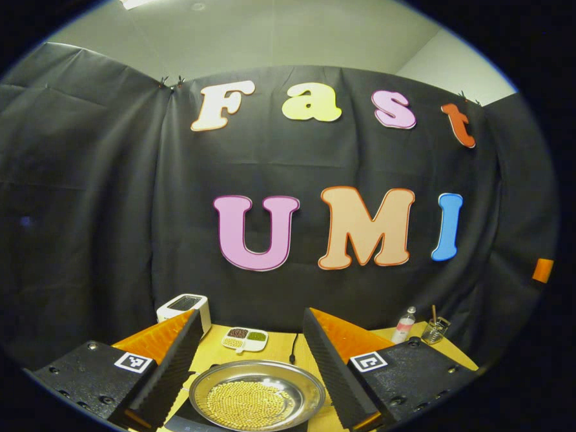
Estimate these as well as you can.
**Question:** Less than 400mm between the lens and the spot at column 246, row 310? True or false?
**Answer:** False

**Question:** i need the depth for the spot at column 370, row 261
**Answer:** 30.8in

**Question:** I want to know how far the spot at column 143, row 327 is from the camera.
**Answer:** 26.1in

